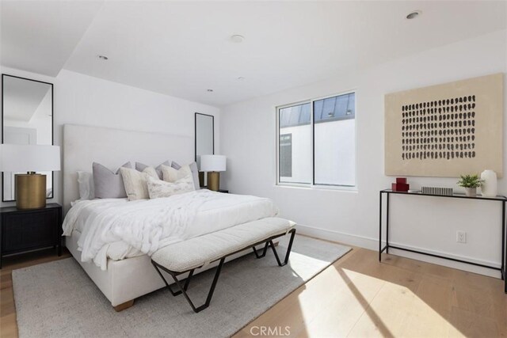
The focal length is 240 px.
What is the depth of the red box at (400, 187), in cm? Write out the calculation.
Opposite edges: (391, 187), (409, 188)
Physical size ≈ 20.3 cm
Apparent size = √((409 - 391)² + (188 - 187)²) = 18 px
Depth = focal length · physical size / apparent size = 240 · 20.3 / 18 = 270.7 cm
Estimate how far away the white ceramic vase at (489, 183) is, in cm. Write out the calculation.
Opposite edges: (489, 169), (489, 197)
Physical size ≈ 25.6 cm
Apparent size = 197 - 169 = 28 px
Depth = focal length · physical size / apparent size = 240 · 25.6 / 28 = 219.4 cm
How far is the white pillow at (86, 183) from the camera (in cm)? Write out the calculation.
Opposite edges: (84, 171), (87, 199)
Physical size ≈ 38.5 cm
Apparent size = √((87 - 84)² + (199 - 171)²) = 28 px
Depth = focal length · physical size / apparent size = 240 · 38.5 / 28 = 330.0 cm
